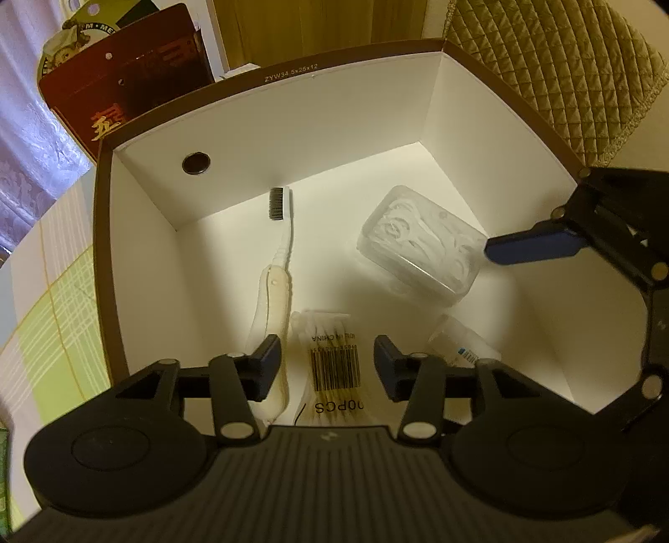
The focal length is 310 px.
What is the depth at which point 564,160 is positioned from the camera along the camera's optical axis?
0.135 meters

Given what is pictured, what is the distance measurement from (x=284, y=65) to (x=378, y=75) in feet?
0.227

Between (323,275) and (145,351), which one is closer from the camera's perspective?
(145,351)

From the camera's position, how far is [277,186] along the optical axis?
9.90 inches

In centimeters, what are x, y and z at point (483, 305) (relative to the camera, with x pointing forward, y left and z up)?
(21.3, -11.6, -2.9)

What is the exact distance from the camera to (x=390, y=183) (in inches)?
10.11

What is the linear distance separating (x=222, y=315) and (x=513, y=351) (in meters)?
0.217

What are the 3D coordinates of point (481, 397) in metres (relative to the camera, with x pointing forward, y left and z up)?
(0.074, -0.043, -0.036)

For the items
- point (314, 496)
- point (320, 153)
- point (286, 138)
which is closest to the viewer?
point (314, 496)

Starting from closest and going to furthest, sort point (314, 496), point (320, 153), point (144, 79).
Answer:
point (314, 496), point (144, 79), point (320, 153)

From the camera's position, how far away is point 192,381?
88mm

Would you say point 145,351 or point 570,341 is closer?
point 145,351

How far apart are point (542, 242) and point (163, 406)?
0.161m

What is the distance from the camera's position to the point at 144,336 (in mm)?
122

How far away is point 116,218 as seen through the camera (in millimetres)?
132

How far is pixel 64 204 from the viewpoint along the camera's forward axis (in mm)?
264

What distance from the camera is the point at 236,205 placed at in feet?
0.813

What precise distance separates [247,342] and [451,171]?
21.6cm

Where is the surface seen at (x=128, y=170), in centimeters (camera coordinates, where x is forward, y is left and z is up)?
(16.2, 12.8, 6.2)

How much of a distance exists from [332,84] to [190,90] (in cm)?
9.3

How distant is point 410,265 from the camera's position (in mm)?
203

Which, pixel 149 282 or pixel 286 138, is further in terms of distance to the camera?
pixel 286 138

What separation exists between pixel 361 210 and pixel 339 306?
81 millimetres
